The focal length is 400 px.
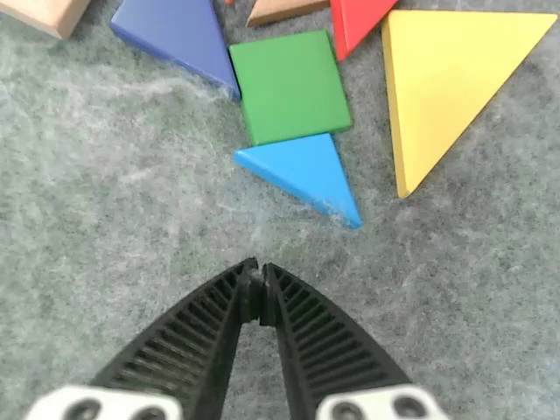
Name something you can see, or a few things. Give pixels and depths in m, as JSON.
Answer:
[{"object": "green square", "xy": [291, 84], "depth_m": 0.132}, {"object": "blue triangle", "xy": [304, 173], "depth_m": 0.129}]

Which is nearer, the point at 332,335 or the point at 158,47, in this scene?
the point at 332,335

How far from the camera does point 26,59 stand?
128 millimetres

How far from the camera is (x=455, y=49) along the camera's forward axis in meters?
0.14

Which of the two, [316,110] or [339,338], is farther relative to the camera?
[316,110]

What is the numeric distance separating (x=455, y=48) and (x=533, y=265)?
0.08 m

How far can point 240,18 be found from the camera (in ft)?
0.46

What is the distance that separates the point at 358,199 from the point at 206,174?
53mm

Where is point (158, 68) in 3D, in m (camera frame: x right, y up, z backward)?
(-0.039, 0.046, -0.133)

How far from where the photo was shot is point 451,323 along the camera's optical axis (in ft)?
0.46

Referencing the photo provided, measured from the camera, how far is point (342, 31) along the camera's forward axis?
138 millimetres

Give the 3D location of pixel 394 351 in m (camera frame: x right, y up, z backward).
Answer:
(0.041, -0.050, -0.137)

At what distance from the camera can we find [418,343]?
0.14 meters

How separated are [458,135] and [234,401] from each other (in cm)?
11.8

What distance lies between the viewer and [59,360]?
0.12 metres

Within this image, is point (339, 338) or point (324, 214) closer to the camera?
point (339, 338)

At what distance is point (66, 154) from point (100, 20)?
0.05 metres

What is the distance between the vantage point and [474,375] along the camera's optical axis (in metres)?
0.14
